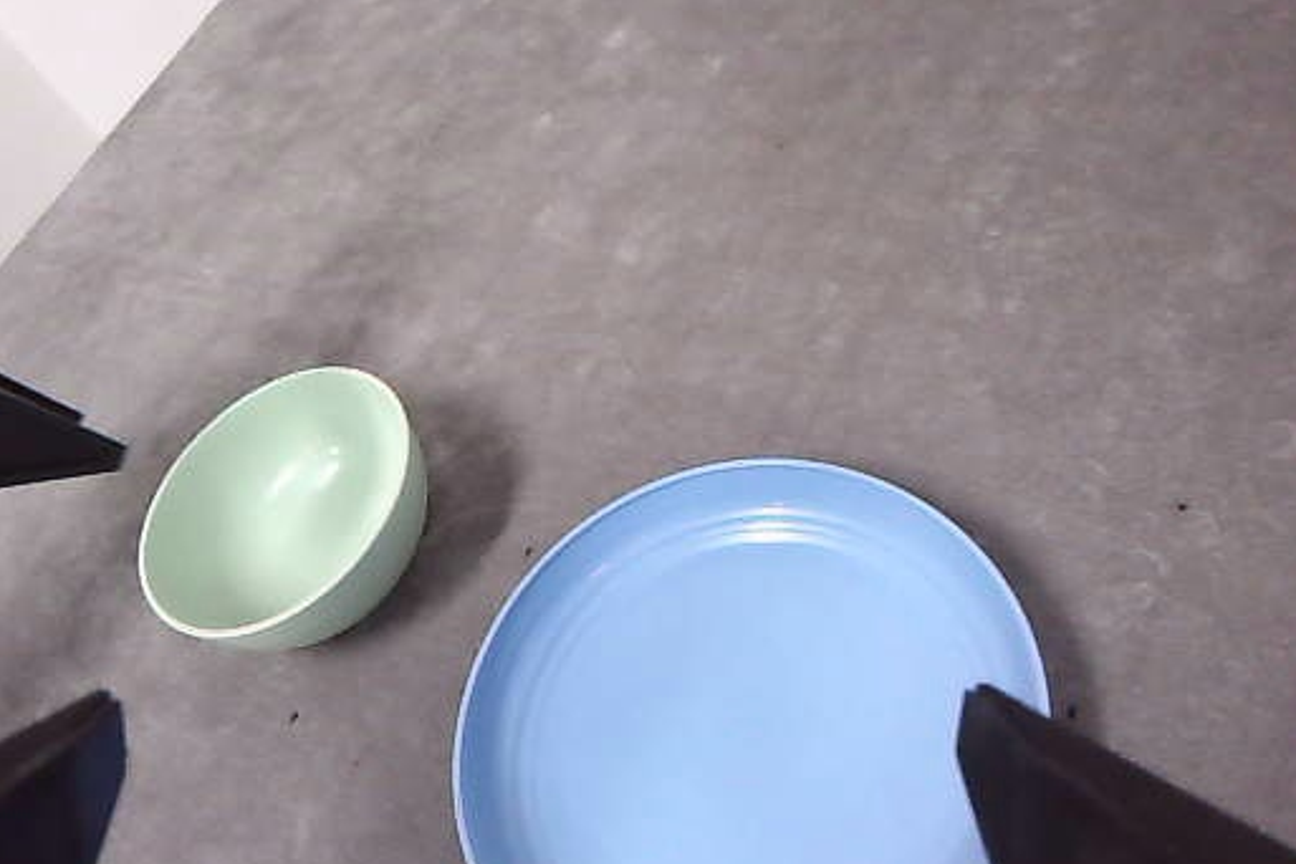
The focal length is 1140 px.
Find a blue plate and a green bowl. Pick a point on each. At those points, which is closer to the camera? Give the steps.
Blue plate: pixel (718, 840), depth ≈ 37.6 cm
Green bowl: pixel (286, 516), depth ≈ 55.7 cm
Depths: 37.6 < 55.7
Closer to the camera: blue plate
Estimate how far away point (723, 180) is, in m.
0.566
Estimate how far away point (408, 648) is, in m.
0.482
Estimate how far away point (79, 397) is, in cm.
70.2
